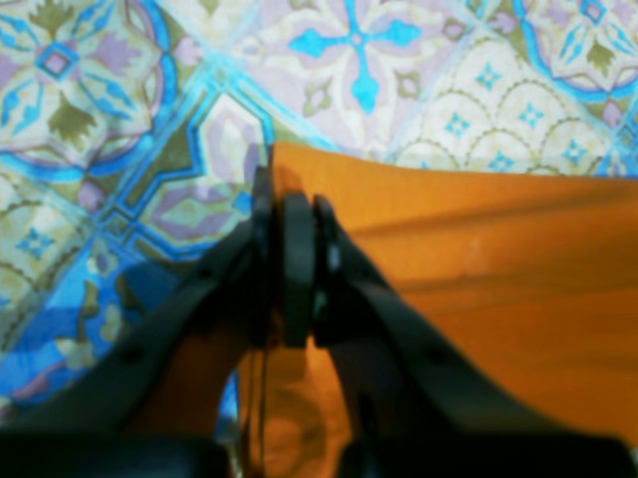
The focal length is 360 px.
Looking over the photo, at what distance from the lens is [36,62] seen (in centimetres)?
14.0

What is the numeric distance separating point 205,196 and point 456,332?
0.128m

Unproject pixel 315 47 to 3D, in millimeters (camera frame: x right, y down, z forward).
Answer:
(-2, -87, 165)

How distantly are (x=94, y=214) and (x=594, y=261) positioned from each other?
227 mm

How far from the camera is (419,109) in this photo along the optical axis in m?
0.175

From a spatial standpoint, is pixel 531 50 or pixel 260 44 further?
pixel 531 50

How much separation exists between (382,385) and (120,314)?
124 mm

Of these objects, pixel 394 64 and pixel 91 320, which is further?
pixel 394 64

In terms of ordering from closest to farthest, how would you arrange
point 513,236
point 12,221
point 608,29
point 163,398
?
point 163,398 < point 12,221 < point 513,236 < point 608,29

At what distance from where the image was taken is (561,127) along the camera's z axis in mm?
189

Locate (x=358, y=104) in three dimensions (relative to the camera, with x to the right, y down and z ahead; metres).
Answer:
(0.018, -0.062, 0.170)

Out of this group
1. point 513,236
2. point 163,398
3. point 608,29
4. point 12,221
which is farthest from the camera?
point 608,29

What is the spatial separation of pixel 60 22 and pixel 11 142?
0.054 metres

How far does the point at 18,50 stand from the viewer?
0.139 metres

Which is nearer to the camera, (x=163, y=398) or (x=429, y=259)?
(x=163, y=398)

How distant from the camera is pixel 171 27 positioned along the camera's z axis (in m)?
0.152

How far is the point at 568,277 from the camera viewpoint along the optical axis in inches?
6.92

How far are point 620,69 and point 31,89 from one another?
278 millimetres

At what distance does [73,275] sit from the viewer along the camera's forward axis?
0.144m

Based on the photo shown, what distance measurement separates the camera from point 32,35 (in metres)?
0.140

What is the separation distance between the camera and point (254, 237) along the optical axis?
0.326 ft

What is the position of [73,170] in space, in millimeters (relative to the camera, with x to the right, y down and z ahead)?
(-103, -29, 144)

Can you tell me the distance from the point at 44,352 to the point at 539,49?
0.267 metres
